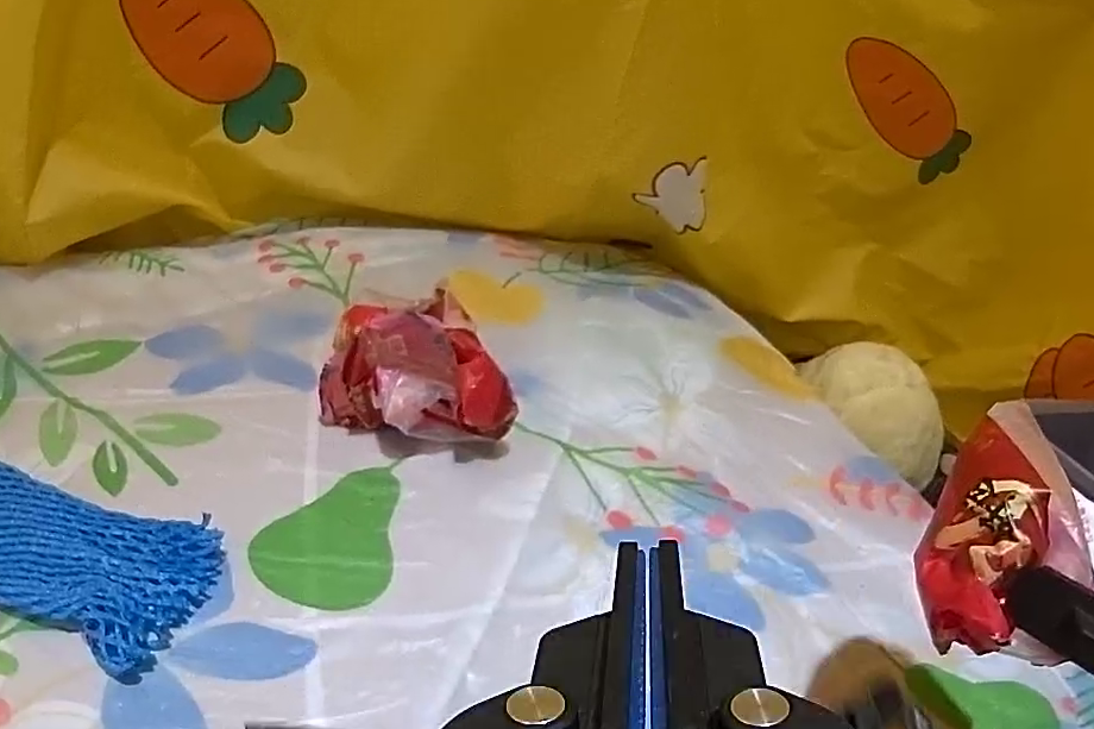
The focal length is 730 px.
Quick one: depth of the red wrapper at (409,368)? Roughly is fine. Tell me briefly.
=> Estimated at 31cm.
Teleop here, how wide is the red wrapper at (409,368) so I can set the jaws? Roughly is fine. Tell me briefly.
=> Roughly 6cm.
